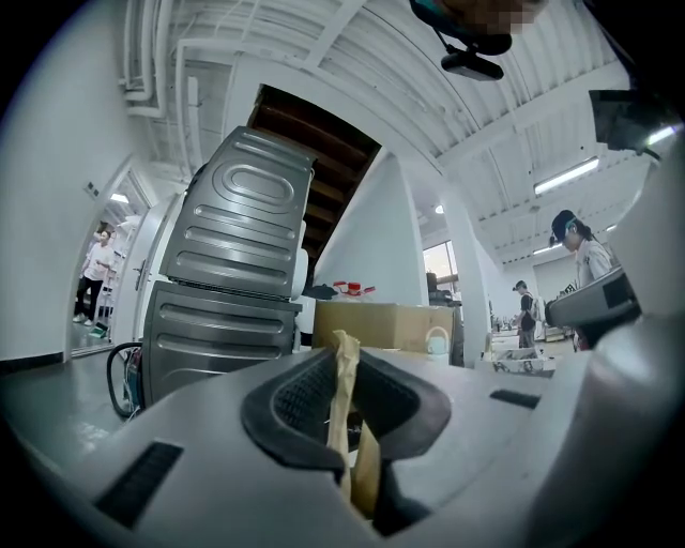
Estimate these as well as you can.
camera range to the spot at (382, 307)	540 millimetres
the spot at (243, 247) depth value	518 millimetres
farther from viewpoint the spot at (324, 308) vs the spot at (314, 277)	the spot at (314, 277)
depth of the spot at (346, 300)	751 millimetres
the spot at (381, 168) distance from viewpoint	1590 millimetres
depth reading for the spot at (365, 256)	1571 millimetres
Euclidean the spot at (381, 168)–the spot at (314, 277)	1811 millimetres
